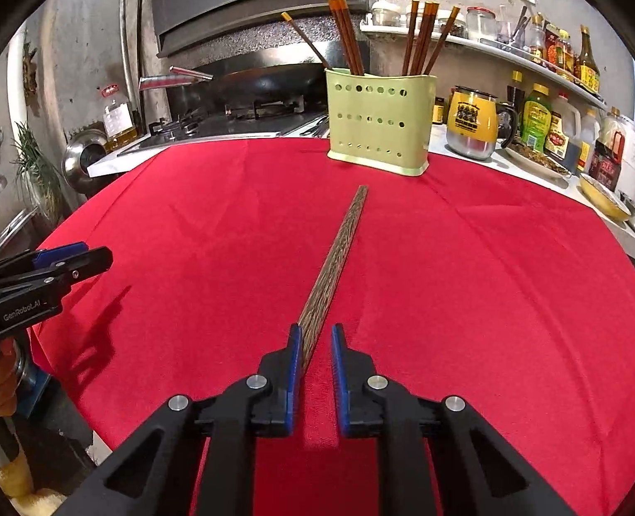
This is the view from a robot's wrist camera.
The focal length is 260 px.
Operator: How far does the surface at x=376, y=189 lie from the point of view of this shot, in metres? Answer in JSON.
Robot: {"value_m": 0.274}
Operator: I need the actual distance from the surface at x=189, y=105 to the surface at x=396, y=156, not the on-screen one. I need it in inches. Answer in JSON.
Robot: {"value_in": 42.7}
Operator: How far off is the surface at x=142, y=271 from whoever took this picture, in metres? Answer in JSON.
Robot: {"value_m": 0.188}
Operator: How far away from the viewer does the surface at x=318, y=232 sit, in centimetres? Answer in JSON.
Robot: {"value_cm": 21.5}
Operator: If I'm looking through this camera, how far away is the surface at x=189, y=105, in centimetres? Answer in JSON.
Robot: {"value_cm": 91.1}
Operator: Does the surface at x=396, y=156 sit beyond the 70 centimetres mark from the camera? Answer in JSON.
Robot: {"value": false}
